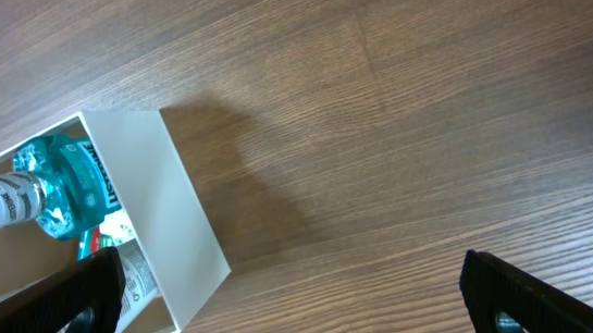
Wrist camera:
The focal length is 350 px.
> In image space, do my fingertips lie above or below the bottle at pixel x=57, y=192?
Below.
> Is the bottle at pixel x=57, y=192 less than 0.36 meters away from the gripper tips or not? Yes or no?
Yes.
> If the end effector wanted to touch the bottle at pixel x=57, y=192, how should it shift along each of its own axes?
0.165 meters left, 0.061 meters down, 0.125 meters forward.
